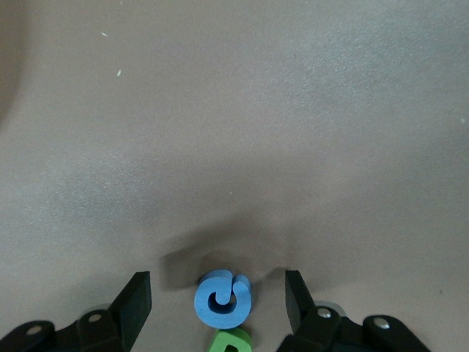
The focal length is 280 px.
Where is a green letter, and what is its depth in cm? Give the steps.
Position in the image: (234, 341)
Opposite edges: (213, 339), (250, 339)
Size in pixels = 250 - 213 = 37 px
True size: about 2.1 cm
Distance = focal length * true size / size in pixels = 280 * 2.1 / 37 = 15.9 cm
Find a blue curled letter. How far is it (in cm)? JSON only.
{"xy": [222, 299], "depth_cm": 15.2}
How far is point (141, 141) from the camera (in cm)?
15.1
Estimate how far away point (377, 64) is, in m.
0.139
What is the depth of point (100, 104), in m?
0.150
